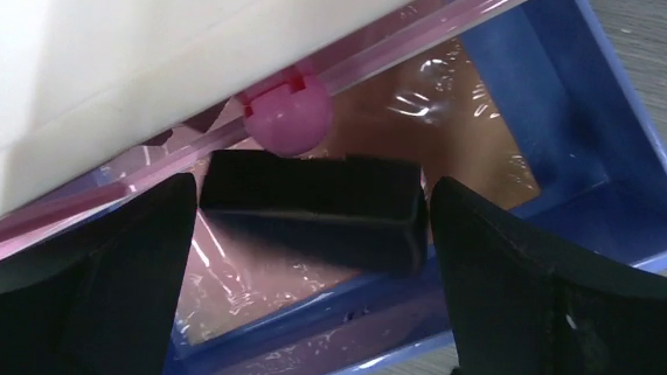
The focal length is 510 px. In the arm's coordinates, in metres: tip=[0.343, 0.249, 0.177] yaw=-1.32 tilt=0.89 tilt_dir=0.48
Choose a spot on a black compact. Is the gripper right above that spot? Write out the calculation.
Black compact: pixel (310, 210)
Spot straight below the gripper: (309, 186)
Offset right in the image ≈ 0.005 m
Offset up in the image ≈ -0.004 m
Image right, in the arm's axes = (cos(yaw), sin(yaw)) = (cos(-1.32), sin(-1.32)) = (0.248, -0.969)
Image up, in the arm's axes = (-sin(yaw), cos(yaw)) = (0.969, 0.248)
Move = offset right × image right + offset up × image up = 0.005 × (0.248, -0.969) + (-0.004) × (0.969, 0.248) = (-0.003, -0.006) m
New position = tip + move = (0.343, 0.249) + (-0.003, -0.006) = (0.340, 0.243) m
Distance to move = √((-0.003)² + (-0.006)²) = 0.007 m
Lined up (within 0.02 m)? 0.007 < 0.02, so yes
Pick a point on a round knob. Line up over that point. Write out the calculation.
Round knob: pixel (286, 115)
Spot straight below the gripper: (309, 186)
Offset right in the image ≈ 0.008 m (measured in the arm's xy plane; from this camera angle, the point appears left of the landing spot)
Offset up in the image ≈ 0.021 m
Image right, in the arm's axes = (cos(yaw), sin(yaw)) = (cos(-1.32), sin(-1.32)) = (0.248, -0.969)
Image up, in the arm's axes = (-sin(yaw), cos(yaw)) = (0.969, 0.248)
Move = offset right × image right + offset up × image up = 0.008 × (0.248, -0.969) + 0.021 × (0.969, 0.248) = (0.022, -0.003) m
New position = tip + move = (0.343, 0.249) + (0.022, -0.003) = (0.365, 0.246) m
Distance to move = √(0.022² + (-0.003)²) = 0.022 m
Already lined up (within 0.02 m)? 0.022 ≥ 0.02, so no
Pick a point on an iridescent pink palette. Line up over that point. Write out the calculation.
Iridescent pink palette: pixel (467, 113)
Spot straight below the gripper: (309, 186)
Offset right in the image ≈ 0.047 m
Offset up in the image ≈ 0.021 m
Image right, in the arm's axes = (cos(yaw), sin(yaw)) = (cos(-1.32), sin(-1.32)) = (0.248, -0.969)
Image up, in the arm's axes = (-sin(yaw), cos(yaw)) = (0.969, 0.248)
Move = offset right × image right + offset up × image up = 0.047 × (0.248, -0.969) + 0.021 × (0.969, 0.248) = (0.032, -0.040) m
New position = tip + move = (0.343, 0.249) + (0.032, -0.040) = (0.375, 0.209) m
Distance to move = √(0.032² + (-0.040)²) = 0.051 m
Already lined up (within 0.02 m)? 0.051 ≥ 0.02, so no
